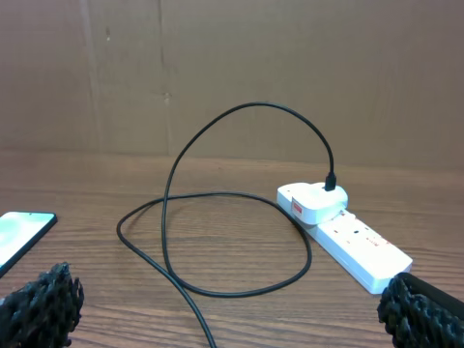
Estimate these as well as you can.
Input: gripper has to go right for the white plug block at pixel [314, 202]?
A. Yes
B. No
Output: A.
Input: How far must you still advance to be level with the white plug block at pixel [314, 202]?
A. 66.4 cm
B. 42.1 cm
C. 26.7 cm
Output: C.
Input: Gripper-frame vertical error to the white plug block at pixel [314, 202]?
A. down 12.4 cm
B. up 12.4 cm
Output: A.
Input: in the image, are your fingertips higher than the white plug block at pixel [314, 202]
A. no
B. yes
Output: A.
